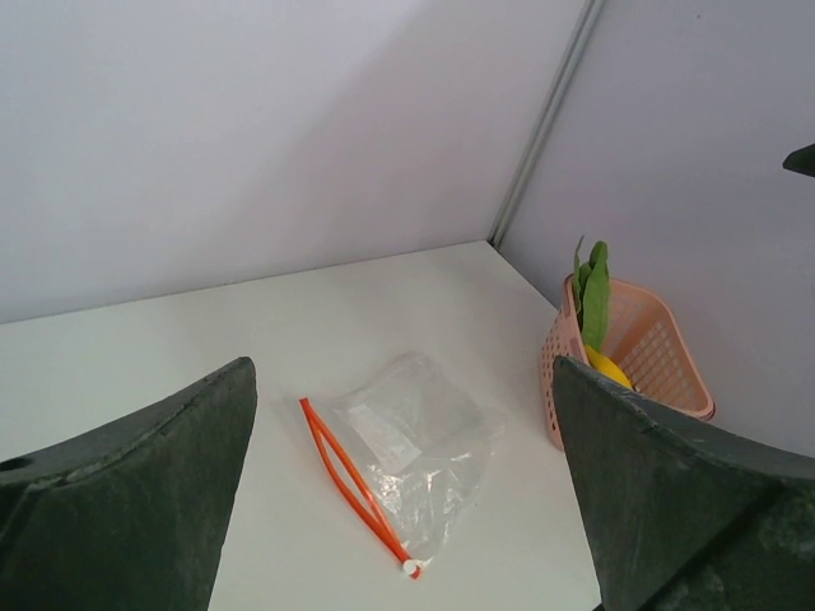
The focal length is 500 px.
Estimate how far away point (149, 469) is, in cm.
8.7
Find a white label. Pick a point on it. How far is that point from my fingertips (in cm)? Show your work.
Where the fingertips would meet: at (403, 368), depth ≈ 14.9 cm
White label: at (389, 444), depth ≈ 63.7 cm
Forward = object depth - fingertip depth = 63.7 - 14.9 = 48.8 cm
Right of the fingertips ≈ -2.6 cm
Down from the fingertips ≈ 15.9 cm
Distance = √(forward² + right² + down²) = √(48.8² + (-2.6)² + 15.9²) = 51.4 cm
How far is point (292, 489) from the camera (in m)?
0.63
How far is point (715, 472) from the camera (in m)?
0.07
